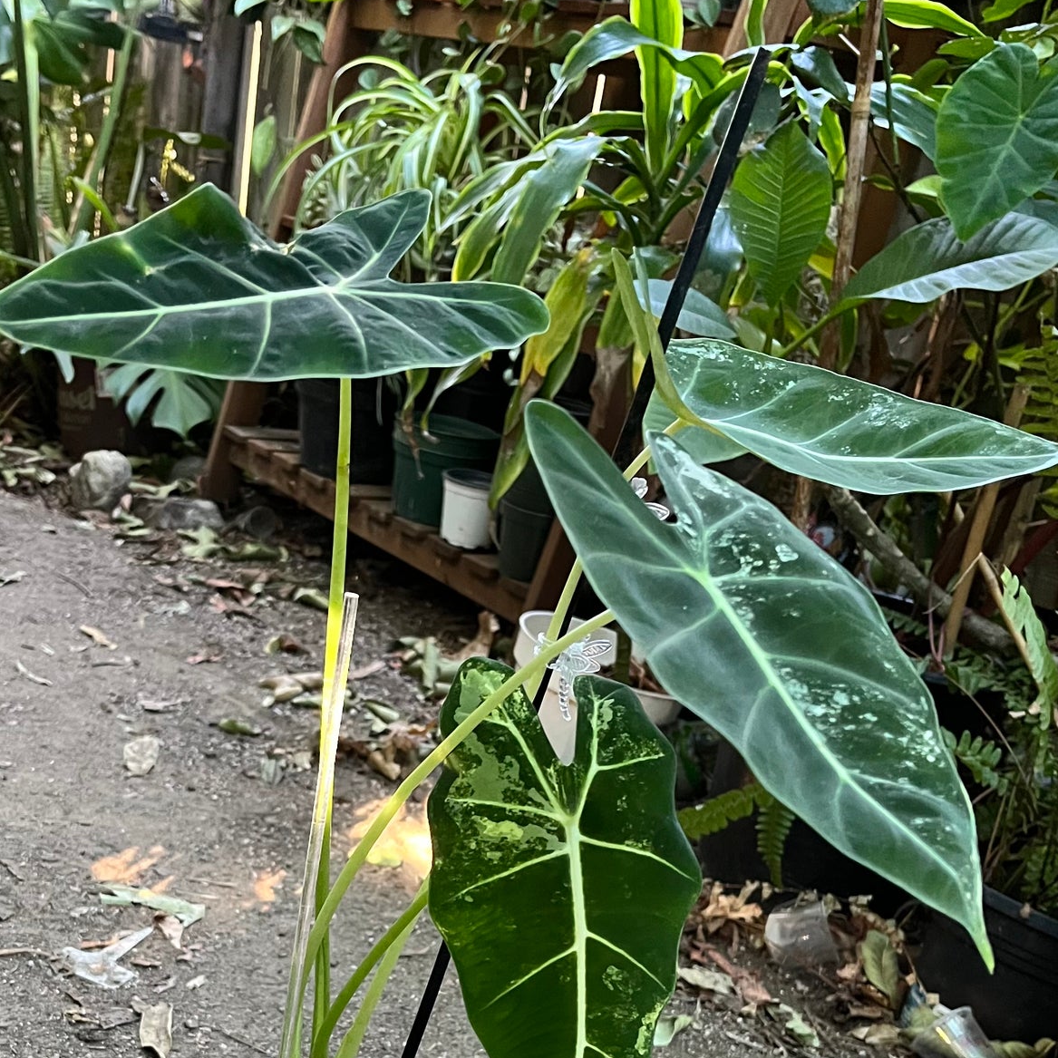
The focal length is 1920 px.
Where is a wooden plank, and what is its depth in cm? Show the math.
Position in the image: (381, 524)
Edges: (229, 441), (522, 607)
Apparent span = sqrt((522 - 229)^2 + (607 - 441)^2) = 337 px
Real span ≈ 38.4 cm
Depth = focal length * real span / apparent span = 1920 * 38.4 / 337 = 218.8 cm
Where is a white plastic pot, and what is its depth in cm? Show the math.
Position in the image: (551, 694)
Edges: (546, 613), (569, 761)
Apparent span = sqrt((569 - 546)^2 + (761 - 613)^2) = 150 px
Real span ≈ 13.4 cm
Depth = focal length * real span / apparent span = 1920 * 13.4 / 150 = 171.5 cm
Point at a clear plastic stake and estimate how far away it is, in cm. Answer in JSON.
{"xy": [305, 908], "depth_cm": 89.9}
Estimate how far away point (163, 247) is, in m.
0.727
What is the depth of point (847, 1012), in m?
1.501
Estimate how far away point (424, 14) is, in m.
2.246
